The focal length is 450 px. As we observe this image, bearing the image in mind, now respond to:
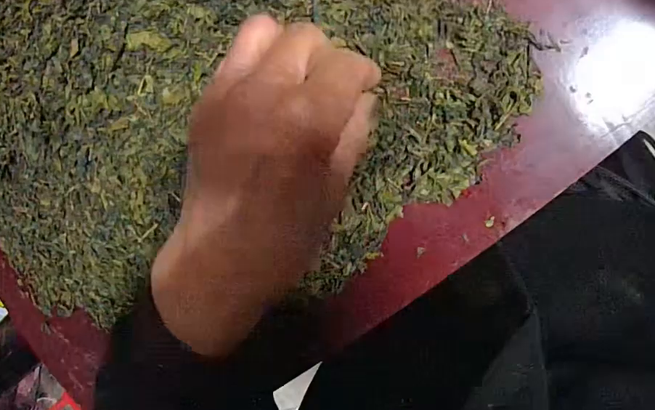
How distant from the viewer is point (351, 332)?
282mm

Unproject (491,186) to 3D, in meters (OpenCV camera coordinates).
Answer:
(0.090, -0.010, 0.235)

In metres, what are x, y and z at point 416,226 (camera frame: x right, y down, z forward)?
(0.050, 0.012, 0.249)

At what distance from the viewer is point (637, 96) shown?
20.2 cm

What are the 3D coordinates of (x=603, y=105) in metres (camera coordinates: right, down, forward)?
(0.150, -0.056, 0.208)

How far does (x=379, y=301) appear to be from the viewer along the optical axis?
267 mm

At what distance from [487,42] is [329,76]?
0.347 feet

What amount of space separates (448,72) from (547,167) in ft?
0.25

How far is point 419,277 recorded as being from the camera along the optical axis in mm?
257

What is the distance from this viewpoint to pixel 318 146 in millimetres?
158

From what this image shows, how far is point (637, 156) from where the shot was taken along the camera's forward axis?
302 millimetres

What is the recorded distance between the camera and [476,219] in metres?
0.24

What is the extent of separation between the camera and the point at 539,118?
8.66 inches

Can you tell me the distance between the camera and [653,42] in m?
0.19
